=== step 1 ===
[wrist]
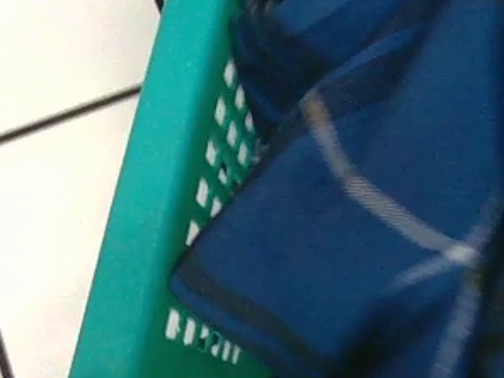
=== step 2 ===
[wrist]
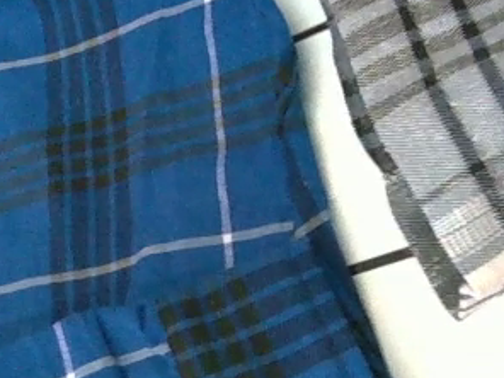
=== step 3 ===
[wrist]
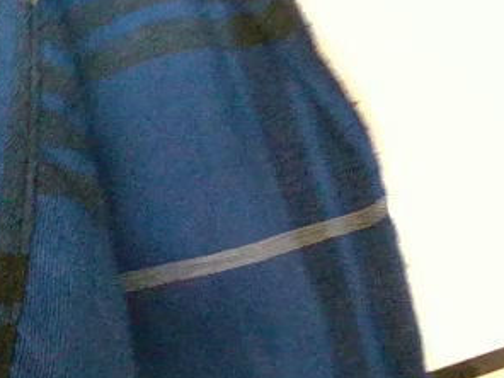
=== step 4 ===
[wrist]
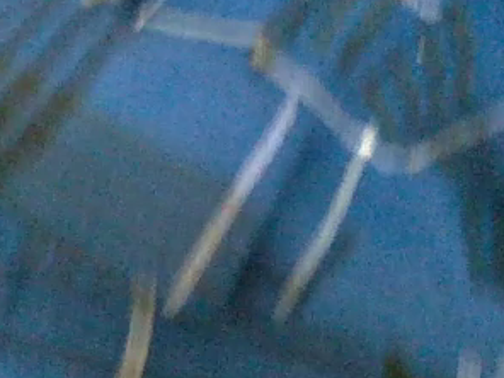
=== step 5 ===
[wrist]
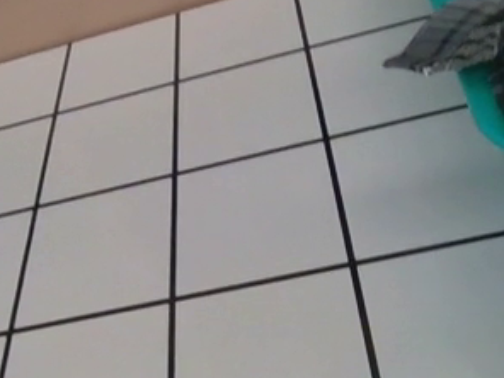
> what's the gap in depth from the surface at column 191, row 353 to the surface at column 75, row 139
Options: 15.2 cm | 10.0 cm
15.2 cm
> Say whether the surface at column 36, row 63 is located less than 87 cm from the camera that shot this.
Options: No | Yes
Yes
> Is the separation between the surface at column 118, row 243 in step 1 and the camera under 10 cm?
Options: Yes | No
No
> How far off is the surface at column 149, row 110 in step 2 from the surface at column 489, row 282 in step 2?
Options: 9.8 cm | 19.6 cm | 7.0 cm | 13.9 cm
19.6 cm
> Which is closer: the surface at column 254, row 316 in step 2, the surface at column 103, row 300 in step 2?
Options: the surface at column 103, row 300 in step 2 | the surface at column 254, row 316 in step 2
the surface at column 254, row 316 in step 2
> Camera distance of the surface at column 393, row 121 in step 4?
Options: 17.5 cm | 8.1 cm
17.5 cm
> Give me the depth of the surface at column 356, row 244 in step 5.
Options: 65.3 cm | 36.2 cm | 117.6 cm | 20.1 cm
36.2 cm
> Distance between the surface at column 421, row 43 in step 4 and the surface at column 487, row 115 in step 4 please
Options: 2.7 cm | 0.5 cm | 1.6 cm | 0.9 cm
2.7 cm
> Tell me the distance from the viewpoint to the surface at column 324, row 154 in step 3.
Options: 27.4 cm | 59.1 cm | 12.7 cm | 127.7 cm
12.7 cm
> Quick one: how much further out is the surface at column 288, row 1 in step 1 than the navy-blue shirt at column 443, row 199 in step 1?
2.2 cm
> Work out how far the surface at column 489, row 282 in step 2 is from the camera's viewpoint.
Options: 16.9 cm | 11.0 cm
11.0 cm
